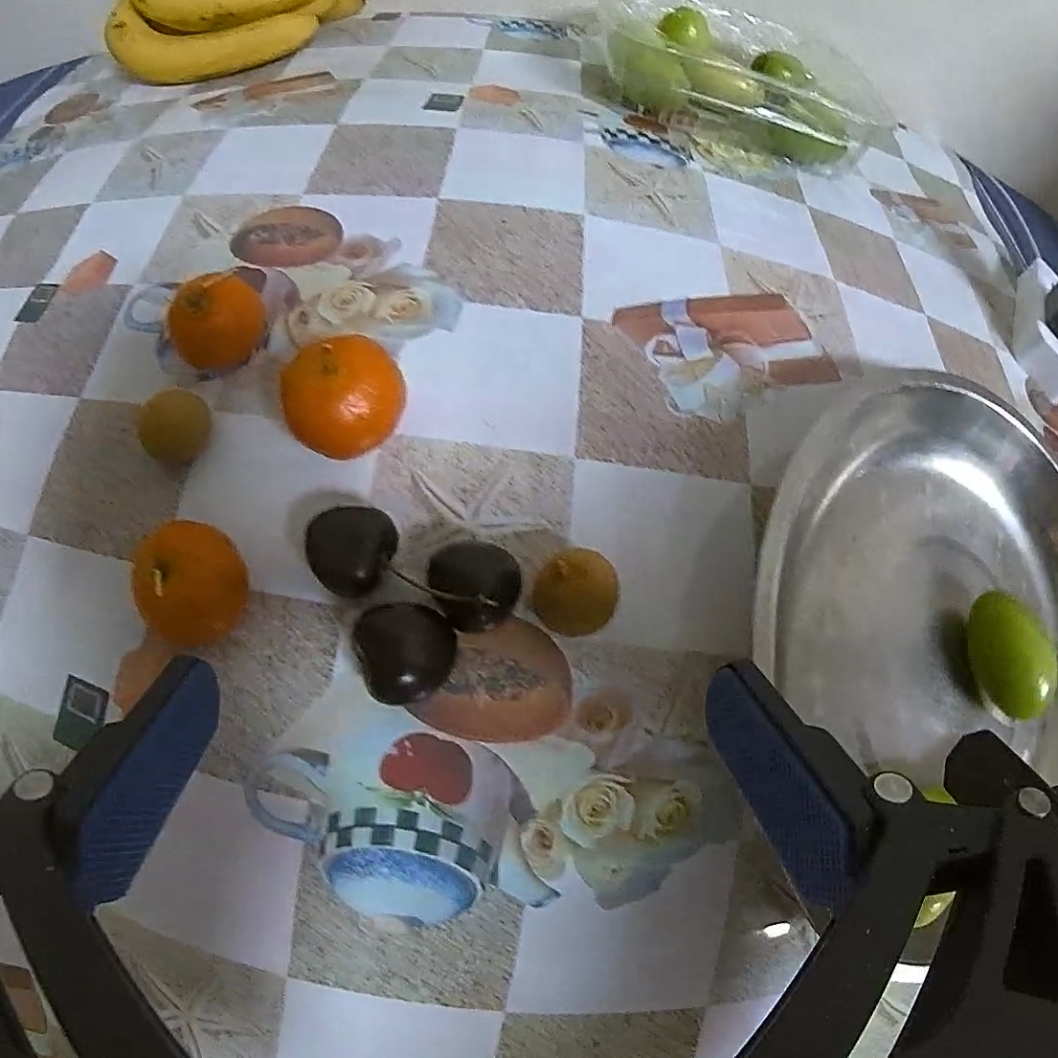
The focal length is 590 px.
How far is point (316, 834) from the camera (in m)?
0.15
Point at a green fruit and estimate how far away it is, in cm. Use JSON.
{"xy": [684, 27], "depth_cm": 28.2}
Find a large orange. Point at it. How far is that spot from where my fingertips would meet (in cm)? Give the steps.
Where the fingertips would meet: pixel (456, 640), depth ≈ 13.1 cm
Large orange: pixel (343, 386), depth ≈ 17.2 cm
Forward = object depth - fingertip depth = 17.2 - 13.1 = 4.1 cm
Right of the fingertips ≈ -3.4 cm
Down from the fingertips ≈ -6.5 cm
Straight-line distance = sqrt(forward^2 + right^2 + down^2) = sqrt(4.1^2 + (-3.4)^2 + (-6.5)^2) = 8.4 cm
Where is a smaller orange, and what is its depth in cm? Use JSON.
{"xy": [215, 316], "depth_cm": 18.8}
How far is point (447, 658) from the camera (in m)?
0.15
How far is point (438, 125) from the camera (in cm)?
27.3
